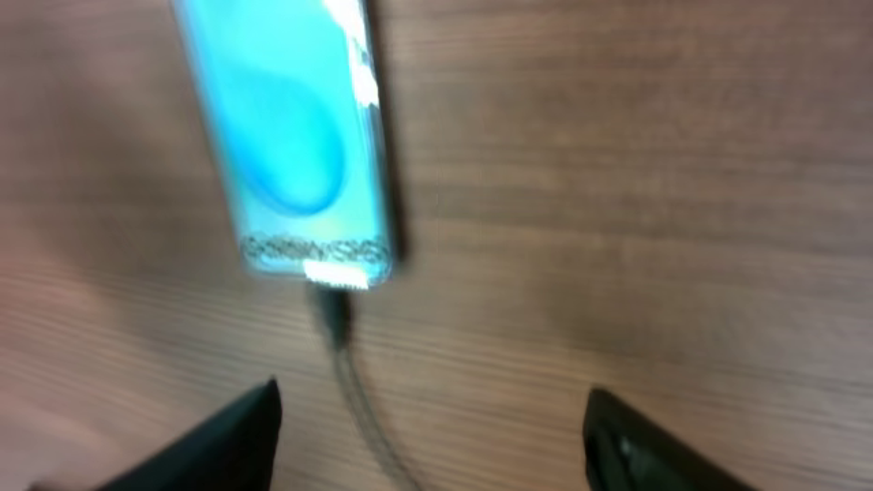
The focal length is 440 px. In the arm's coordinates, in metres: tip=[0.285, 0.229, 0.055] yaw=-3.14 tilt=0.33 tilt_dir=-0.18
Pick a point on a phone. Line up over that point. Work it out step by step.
Phone: at (280, 52)
Where the gripper would land: (494, 277)
Error right in the image ≈ -0.073 m
Error up in the image ≈ 0.073 m
Image right, in the arm's axes = (cos(yaw), sin(yaw)) = (cos(-3.14), sin(-3.14)) = (-1.000, -0.002)
Image up, in the arm's axes = (-sin(yaw), cos(yaw)) = (0.002, -1.000)
Move = error right × image right + error up × image up = -0.073 × (-1.000, -0.002) + 0.073 × (0.002, -1.000) = (0.073, -0.073) m
Goal = tip + move = (0.285, 0.229) + (0.073, -0.073) = (0.358, 0.156) m
Length of the move = √(0.073² + (-0.073)²) = 0.103 m
Lined up before the move (within 0.02 m)? 0.103 ≥ 0.02, so no
